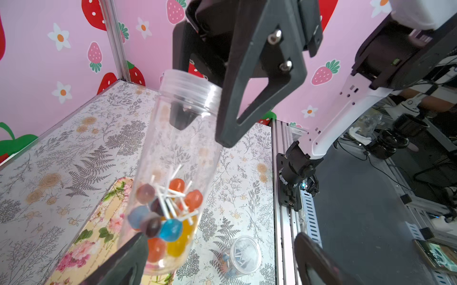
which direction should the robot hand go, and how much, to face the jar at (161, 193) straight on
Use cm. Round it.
left: 4 centimeters and up: 1 centimeter
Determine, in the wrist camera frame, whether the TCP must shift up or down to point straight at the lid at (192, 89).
up
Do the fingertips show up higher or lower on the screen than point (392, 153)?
lower
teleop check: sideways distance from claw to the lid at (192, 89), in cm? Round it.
left: 2 centimeters
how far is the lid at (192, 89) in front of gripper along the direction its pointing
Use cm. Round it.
4 centimeters
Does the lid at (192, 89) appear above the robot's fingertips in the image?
yes
